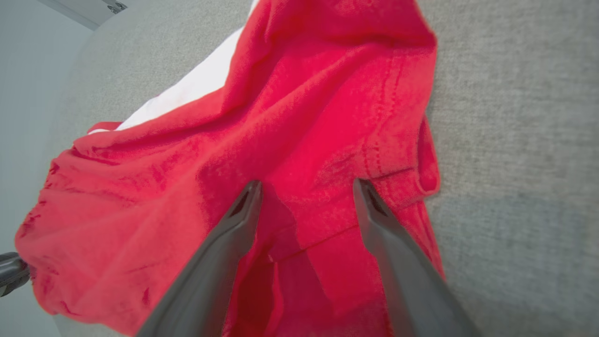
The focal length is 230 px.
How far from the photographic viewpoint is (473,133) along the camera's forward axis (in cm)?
7.5

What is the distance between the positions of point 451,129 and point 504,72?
2.5 centimetres

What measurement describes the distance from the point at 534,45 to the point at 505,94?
1.9 cm

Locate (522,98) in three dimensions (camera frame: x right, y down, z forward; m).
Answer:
(0.072, -0.022, 0.071)

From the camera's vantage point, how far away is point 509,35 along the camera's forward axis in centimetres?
7.5

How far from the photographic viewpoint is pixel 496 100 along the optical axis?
7.4cm

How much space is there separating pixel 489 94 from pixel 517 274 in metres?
0.057

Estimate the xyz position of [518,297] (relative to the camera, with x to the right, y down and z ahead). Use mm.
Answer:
(65, 38, 64)

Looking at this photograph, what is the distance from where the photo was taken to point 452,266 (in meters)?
0.072

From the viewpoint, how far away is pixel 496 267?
6.7 cm

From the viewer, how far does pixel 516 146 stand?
2.73 inches

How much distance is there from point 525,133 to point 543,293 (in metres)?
0.047

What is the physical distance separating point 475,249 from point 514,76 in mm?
58

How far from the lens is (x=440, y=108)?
3.20 inches

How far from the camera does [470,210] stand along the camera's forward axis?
0.237 ft

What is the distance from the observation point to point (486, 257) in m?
0.069

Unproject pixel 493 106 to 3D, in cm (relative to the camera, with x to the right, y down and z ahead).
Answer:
(6.4, -2.0, 7.4)
